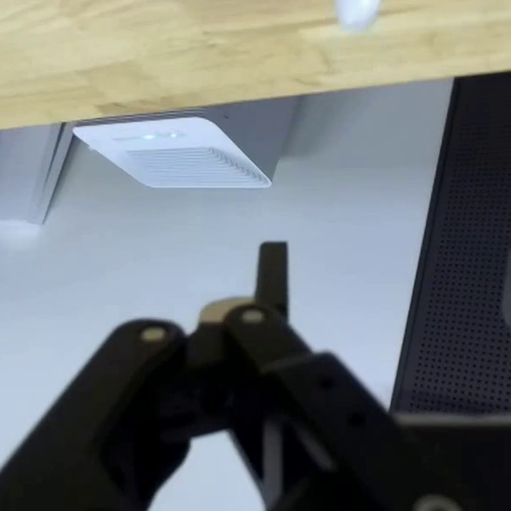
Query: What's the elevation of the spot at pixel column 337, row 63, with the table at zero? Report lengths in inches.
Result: roughly 0.0 in
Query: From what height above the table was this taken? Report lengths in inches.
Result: roughly 10.9 in
